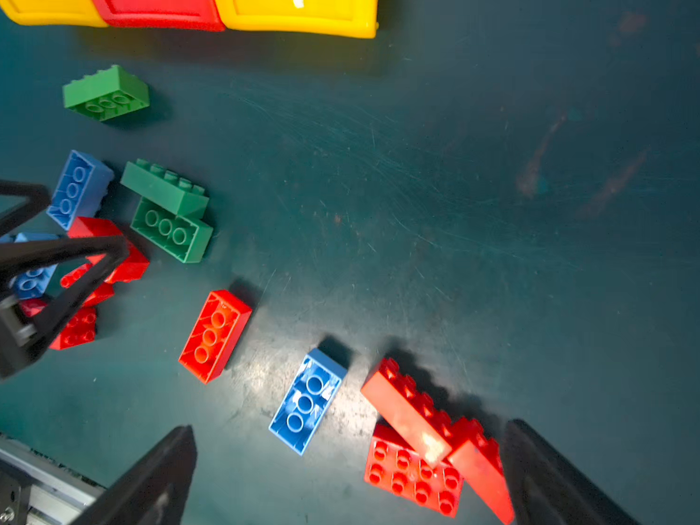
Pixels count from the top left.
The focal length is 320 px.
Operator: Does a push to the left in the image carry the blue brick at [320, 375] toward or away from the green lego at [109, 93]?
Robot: toward
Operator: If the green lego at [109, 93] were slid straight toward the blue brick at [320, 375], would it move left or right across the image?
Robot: right
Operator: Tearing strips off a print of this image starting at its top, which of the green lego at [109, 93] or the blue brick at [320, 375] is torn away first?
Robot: the green lego
